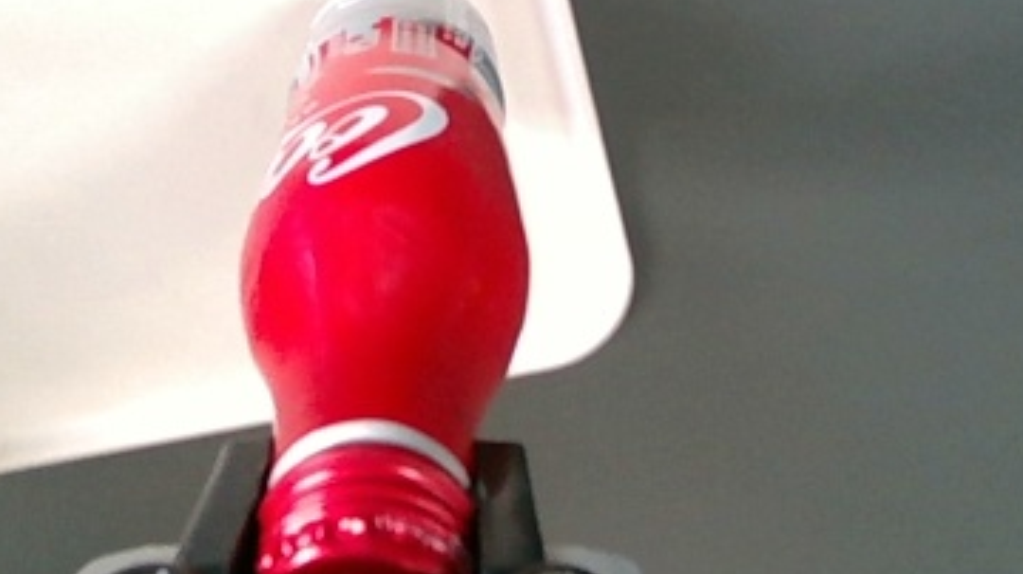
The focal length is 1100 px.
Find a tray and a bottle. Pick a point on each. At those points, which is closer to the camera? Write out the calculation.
Tray: at (24, 9), depth ≈ 34.3 cm
Bottle: at (376, 257), depth ≈ 15.4 cm
Compare the depths: 15.4 < 34.3
Closer to the camera: bottle
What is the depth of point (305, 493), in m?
0.126
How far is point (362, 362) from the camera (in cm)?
14.3
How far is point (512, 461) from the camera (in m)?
0.141
